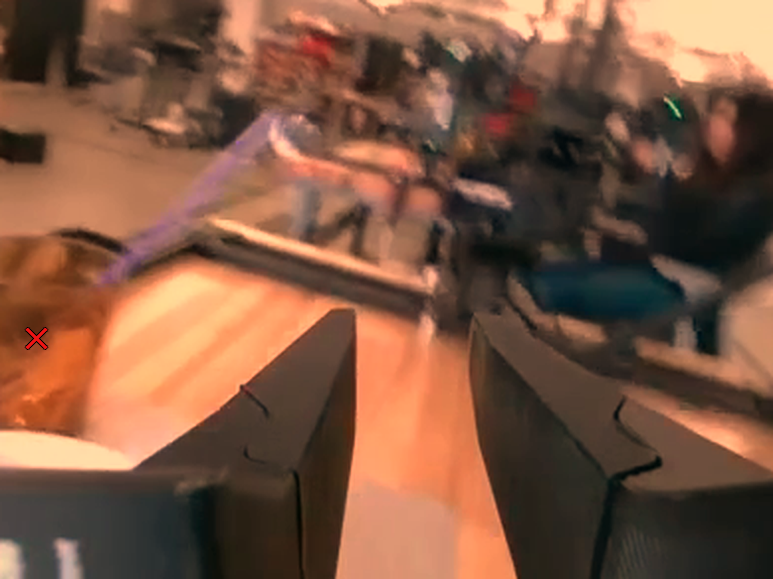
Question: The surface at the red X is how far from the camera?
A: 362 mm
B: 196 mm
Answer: A

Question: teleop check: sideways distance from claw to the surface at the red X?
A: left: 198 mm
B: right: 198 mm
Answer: A

